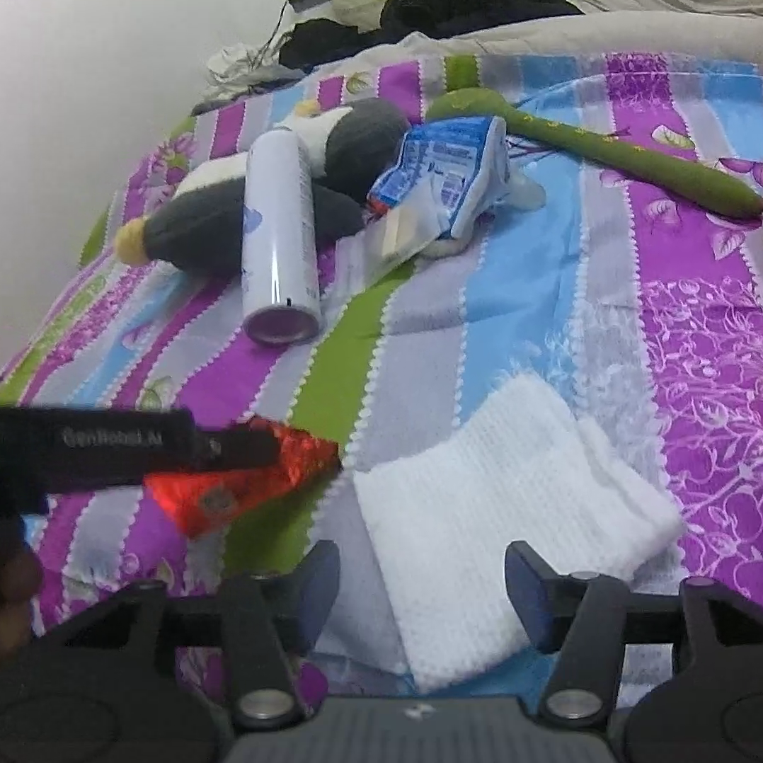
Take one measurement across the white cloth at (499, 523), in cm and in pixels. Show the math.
Physical size ≈ 11.5 cm
Edge pixels: (387, 594), (615, 450)
Size in pixels = sqrt((615 - 387)^2 + (594 - 450)^2) = 270 px
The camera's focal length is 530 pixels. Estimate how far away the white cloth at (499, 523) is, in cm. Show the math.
Distance from the camera = focal length * physical size / size in pixels = 530 * 11.5 / 270 = 22.6 cm
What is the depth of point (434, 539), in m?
0.228
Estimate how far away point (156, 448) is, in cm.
15.9
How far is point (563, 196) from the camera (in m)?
0.401
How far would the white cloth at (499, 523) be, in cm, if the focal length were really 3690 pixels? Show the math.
Distance from the camera = focal length * physical size / size in pixels = 3690 * 11.5 / 270 = 157.2 cm
